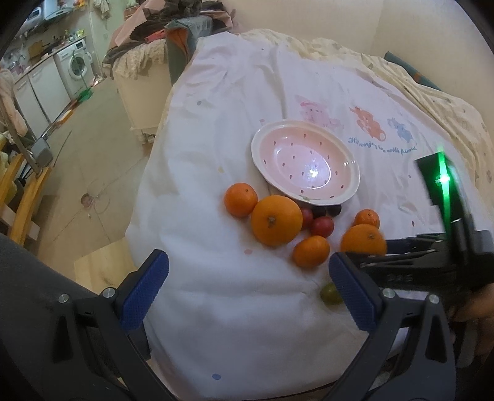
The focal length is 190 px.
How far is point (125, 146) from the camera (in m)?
0.963
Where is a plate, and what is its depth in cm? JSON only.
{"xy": [297, 156], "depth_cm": 34.0}
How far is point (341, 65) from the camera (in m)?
0.723
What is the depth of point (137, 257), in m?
0.217
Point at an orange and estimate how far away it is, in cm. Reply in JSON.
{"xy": [277, 216], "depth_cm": 21.2}
